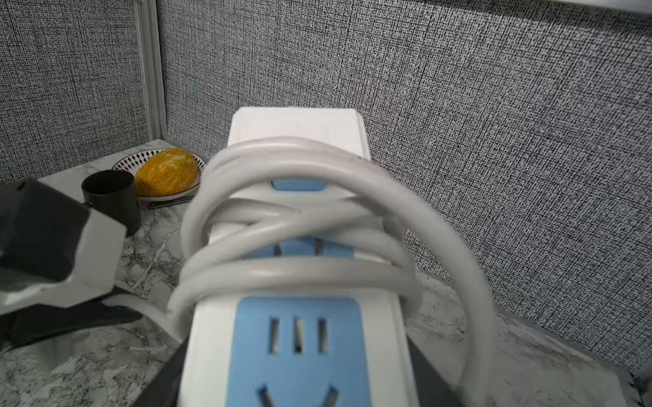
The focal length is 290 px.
Point column 385, row 159 appears at a camera distance of 21.8 in.
In camera coordinates, point column 601, row 237 has a depth of 17.6 in.
The extra depth of point column 356, row 12 over point column 71, row 399 is 6.8 in.
The camera sees point column 38, row 394 at a depth of 12.6 in.
